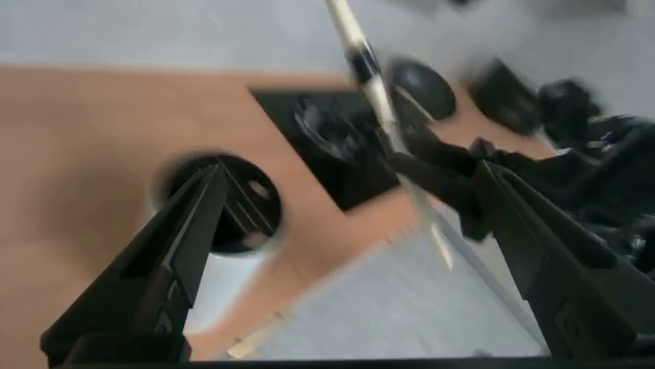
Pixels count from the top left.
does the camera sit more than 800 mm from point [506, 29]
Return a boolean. True
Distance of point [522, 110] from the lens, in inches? ~57.2 in.
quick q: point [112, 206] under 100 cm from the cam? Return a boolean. True
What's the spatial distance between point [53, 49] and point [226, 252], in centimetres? ~50.0 cm.
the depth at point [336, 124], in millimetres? ~869 mm.
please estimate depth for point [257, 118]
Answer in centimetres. ~71.1 cm.
